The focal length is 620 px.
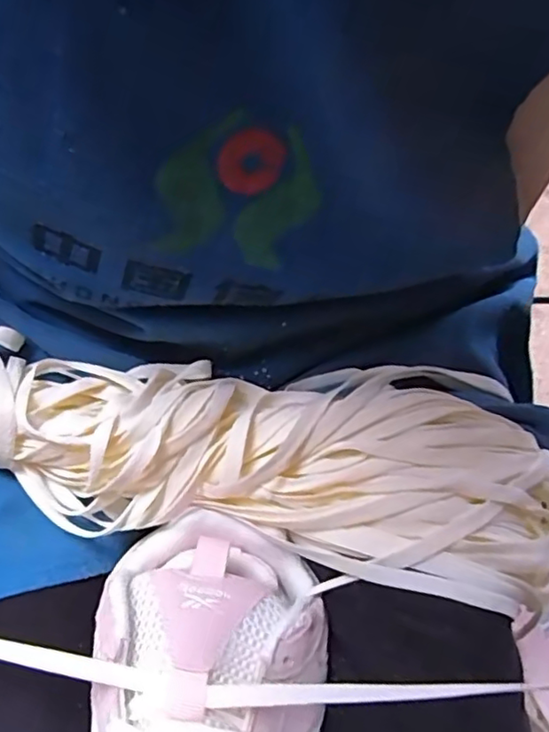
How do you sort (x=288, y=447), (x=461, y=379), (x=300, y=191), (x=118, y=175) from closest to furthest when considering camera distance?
(x=118, y=175) < (x=300, y=191) < (x=288, y=447) < (x=461, y=379)

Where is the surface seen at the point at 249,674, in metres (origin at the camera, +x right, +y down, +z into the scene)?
(-0.009, 0.121, 0.227)

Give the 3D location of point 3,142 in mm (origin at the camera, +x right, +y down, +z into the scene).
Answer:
(-96, -77, 219)

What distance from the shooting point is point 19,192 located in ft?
0.78

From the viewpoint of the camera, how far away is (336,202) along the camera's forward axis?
0.26 metres

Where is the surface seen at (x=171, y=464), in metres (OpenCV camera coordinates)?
(-0.050, 0.048, 0.287)

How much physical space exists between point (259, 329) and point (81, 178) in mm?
119

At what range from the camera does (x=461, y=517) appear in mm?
289

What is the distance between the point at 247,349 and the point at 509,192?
13.5cm

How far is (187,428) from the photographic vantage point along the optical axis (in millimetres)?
288

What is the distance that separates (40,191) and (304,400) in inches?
5.89

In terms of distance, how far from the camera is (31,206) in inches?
9.54

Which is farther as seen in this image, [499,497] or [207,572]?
[499,497]

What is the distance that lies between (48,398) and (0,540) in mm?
72

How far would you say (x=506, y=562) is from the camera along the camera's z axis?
0.29 metres

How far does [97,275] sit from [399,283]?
136 millimetres

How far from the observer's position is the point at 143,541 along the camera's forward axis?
0.30 meters

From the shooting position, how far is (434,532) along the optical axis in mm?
282

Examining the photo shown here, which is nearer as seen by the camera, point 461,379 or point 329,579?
point 329,579

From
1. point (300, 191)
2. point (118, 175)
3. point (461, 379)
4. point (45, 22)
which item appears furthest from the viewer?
point (461, 379)

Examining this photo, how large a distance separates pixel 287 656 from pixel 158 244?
0.574 feet

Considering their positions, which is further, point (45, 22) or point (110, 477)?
point (110, 477)

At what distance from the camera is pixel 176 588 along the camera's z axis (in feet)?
0.82
